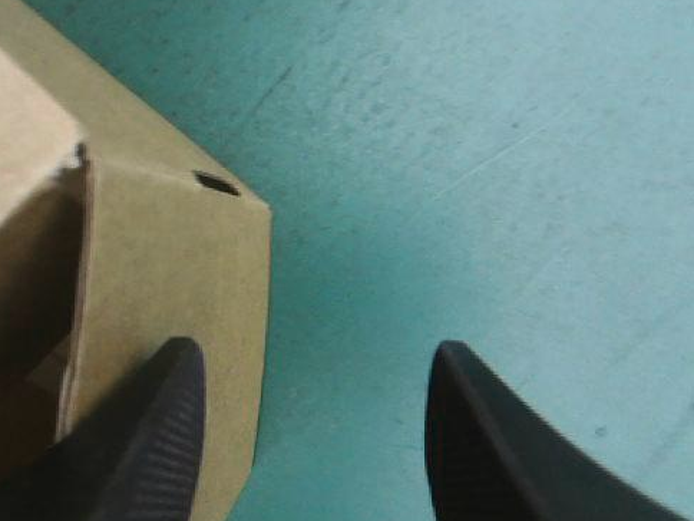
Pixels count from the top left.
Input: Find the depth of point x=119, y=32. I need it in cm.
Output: The camera is 26 cm from point x=119, y=32.
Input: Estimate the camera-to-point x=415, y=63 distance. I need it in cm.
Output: I'd say 26 cm.
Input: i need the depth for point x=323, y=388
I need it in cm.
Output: 27 cm or so.
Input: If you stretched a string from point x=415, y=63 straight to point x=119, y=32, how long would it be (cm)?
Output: Roughly 11 cm in a straight line.
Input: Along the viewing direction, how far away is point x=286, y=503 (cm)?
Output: Looks like 28 cm.
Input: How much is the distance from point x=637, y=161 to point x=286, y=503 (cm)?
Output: It's about 18 cm.
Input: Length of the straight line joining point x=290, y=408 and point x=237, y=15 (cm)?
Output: ~15 cm
